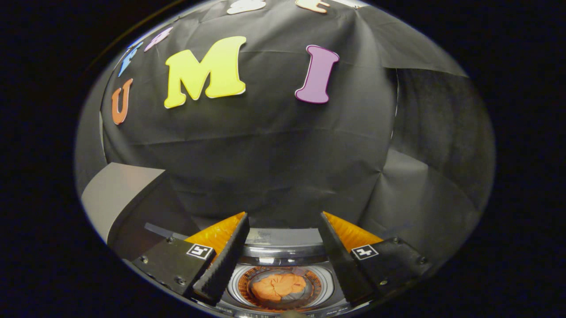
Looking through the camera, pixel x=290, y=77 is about 440 millimetres away.
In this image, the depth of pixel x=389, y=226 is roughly 446 millimetres.
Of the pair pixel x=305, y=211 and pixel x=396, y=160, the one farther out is pixel x=305, y=211.
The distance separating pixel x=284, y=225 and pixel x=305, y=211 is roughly 219 millimetres.
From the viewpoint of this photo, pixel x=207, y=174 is 594 millimetres away.
